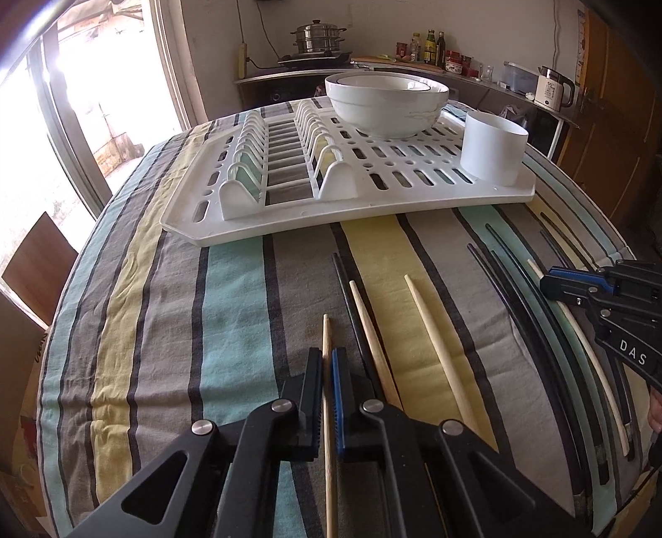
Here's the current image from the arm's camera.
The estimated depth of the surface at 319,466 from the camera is 9 centimeters.
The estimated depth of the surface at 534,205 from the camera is 21 centimeters.
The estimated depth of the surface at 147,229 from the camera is 22 centimeters.
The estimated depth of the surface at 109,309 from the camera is 15 centimeters.
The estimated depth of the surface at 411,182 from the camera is 22 centimeters.
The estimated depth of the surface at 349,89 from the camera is 23 centimeters.
